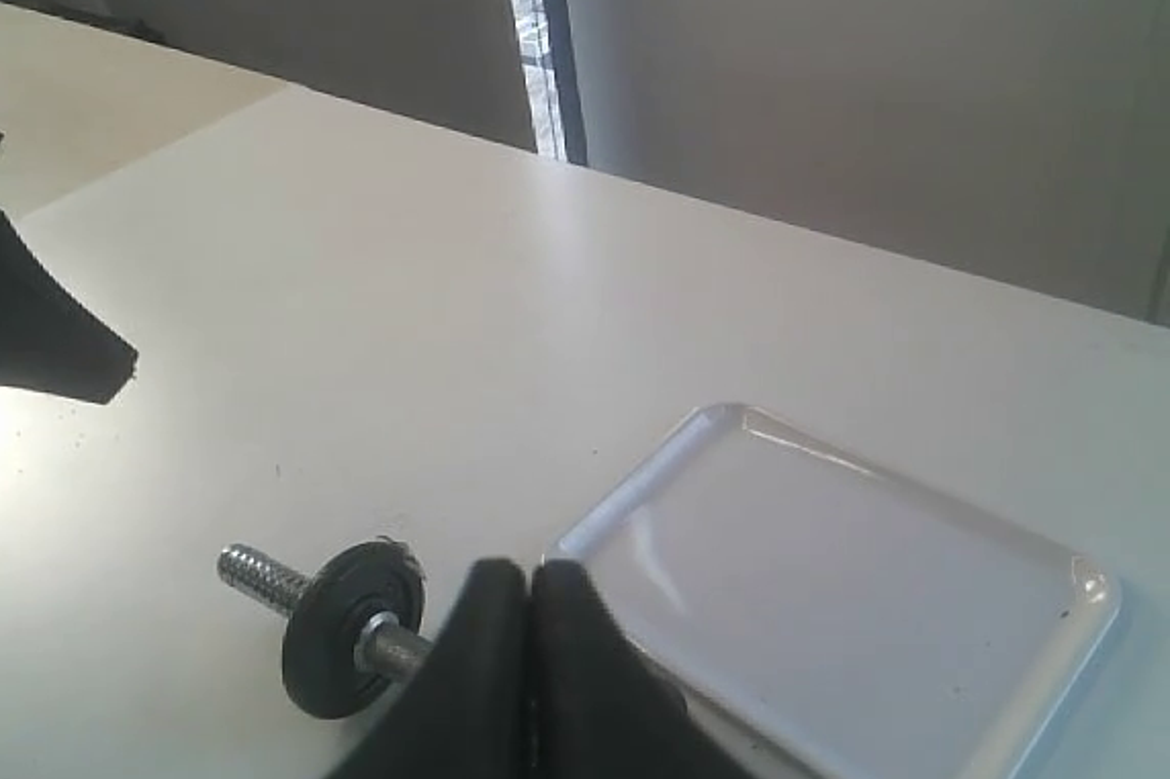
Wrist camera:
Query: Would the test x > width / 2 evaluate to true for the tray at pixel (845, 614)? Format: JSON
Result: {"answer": "yes"}
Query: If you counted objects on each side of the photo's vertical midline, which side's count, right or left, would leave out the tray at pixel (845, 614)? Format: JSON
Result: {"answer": "left"}
